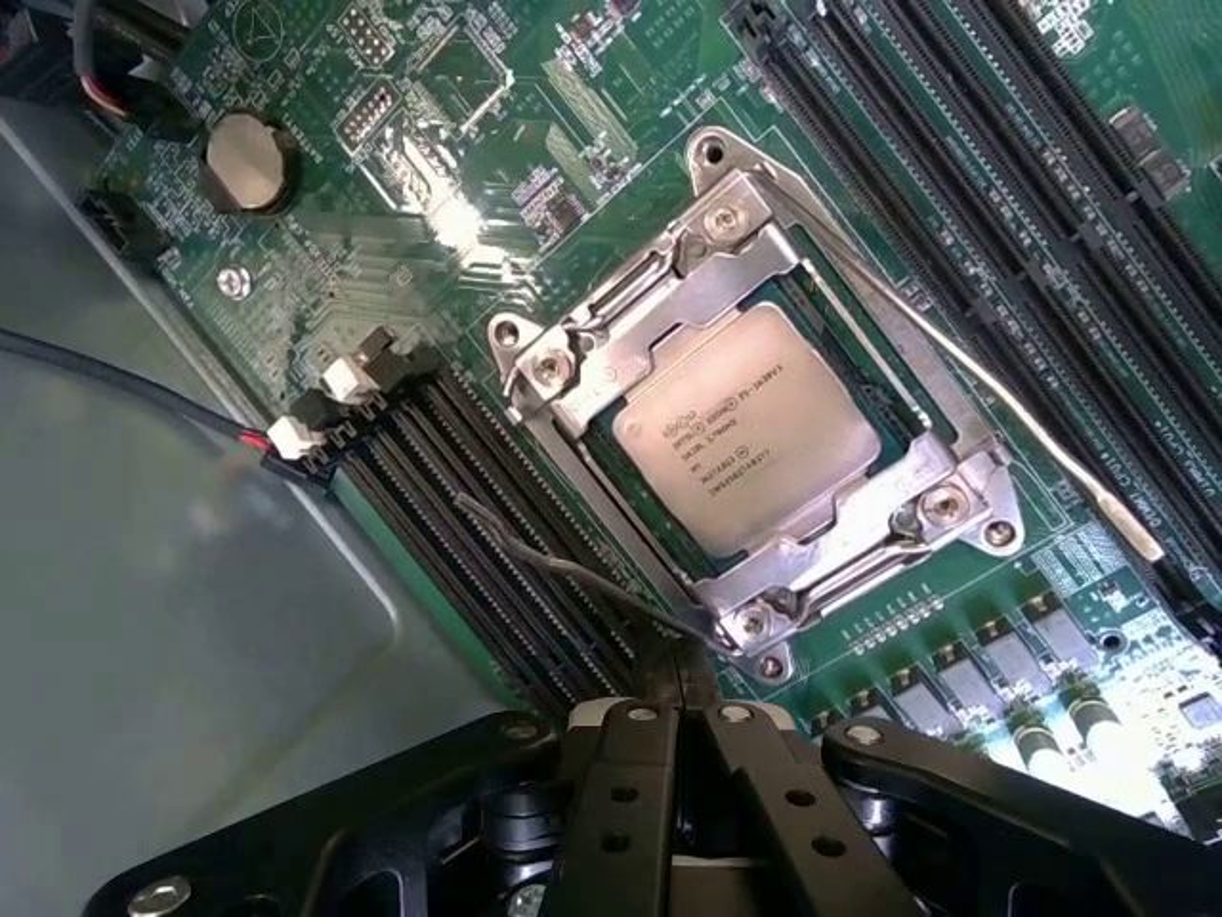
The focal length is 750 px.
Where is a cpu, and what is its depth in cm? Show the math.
Location: (751, 446)
Opposite edges: (655, 493), (827, 366)
Span in pixels = sqrt((827 - 655)**2 + (493 - 366)**2) = 214 px
Real span ~ 4.3 cm
Depth = focal length * real span / span in pixels = 750 * 4.3 / 214 = 15.1 cm
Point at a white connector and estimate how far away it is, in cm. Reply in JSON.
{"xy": [306, 438], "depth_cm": 16.6}
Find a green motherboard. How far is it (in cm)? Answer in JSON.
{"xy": [955, 172], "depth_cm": 13.4}
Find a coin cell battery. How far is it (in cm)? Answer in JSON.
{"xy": [252, 161], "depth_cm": 16.5}
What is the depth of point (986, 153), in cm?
13.3
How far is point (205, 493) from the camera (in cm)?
16.0
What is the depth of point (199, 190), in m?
0.176
